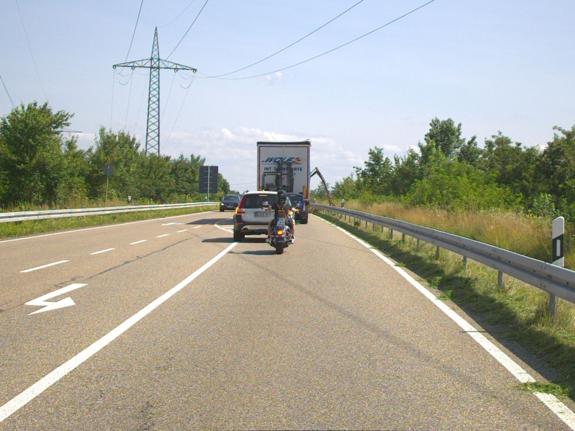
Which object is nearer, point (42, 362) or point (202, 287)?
point (42, 362)

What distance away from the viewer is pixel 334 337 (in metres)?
12.9

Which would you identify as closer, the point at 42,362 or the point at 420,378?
the point at 420,378

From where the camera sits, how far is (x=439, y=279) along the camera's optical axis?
21133 mm

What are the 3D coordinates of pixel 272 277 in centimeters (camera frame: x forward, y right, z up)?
(2180, -27, -108)

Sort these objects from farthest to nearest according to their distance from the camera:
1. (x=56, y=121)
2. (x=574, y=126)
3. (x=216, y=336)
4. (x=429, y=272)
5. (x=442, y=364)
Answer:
(x=574, y=126)
(x=56, y=121)
(x=429, y=272)
(x=216, y=336)
(x=442, y=364)

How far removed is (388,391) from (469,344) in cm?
314

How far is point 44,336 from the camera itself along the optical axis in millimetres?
12578

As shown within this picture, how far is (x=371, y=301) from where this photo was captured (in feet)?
55.8

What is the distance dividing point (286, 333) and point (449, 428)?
17.9 feet

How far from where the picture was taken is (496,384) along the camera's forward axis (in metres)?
9.76

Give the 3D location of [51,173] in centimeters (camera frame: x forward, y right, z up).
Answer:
(6500, -1241, 221)

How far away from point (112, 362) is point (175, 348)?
1.05 metres

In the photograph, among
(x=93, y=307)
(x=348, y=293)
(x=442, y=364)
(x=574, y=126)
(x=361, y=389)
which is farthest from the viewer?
(x=574, y=126)

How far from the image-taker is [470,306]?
16.3 meters

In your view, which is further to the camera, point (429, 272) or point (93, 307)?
point (429, 272)

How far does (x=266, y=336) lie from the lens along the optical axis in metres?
12.9

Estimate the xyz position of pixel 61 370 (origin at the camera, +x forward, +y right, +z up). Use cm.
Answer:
(1023, -187, -128)

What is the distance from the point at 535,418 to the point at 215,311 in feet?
25.1

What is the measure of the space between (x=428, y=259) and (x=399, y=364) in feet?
49.6

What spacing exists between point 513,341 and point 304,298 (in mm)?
5184

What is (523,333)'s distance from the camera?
1329cm

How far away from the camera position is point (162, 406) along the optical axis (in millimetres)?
8815
